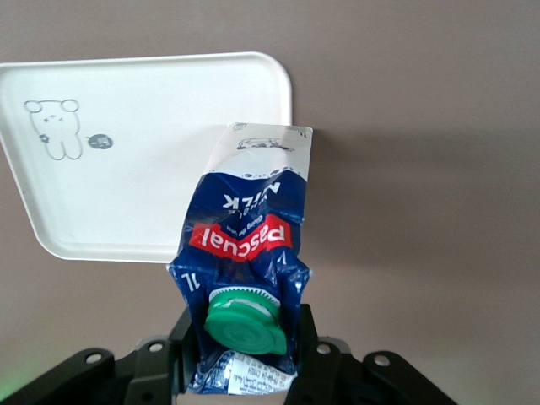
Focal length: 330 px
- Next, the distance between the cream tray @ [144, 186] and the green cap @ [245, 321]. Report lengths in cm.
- 27.2cm
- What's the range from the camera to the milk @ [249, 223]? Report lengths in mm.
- 162mm
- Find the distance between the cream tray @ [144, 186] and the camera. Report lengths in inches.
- 14.2in
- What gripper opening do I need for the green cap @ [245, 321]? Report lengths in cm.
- 3.2cm
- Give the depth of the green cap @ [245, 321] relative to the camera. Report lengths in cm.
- 13.3cm
